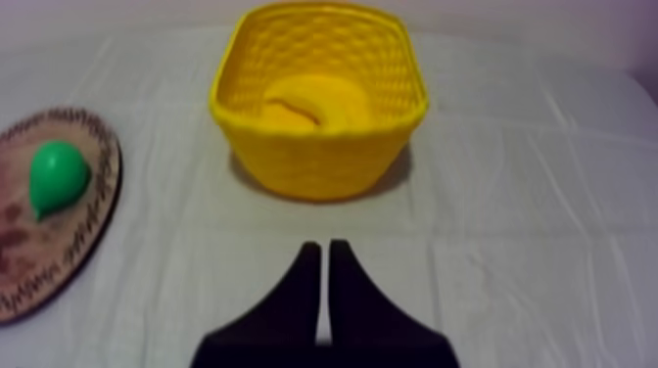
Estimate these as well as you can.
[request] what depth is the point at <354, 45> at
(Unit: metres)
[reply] 0.438 metres
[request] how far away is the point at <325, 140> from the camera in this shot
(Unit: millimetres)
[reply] 279 millimetres
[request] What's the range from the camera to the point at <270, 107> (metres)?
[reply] 0.433 metres
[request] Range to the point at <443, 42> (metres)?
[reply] 0.562 metres
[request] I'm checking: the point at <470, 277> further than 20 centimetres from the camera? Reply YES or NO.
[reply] YES
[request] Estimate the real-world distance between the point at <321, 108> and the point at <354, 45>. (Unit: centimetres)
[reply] 8.8 centimetres
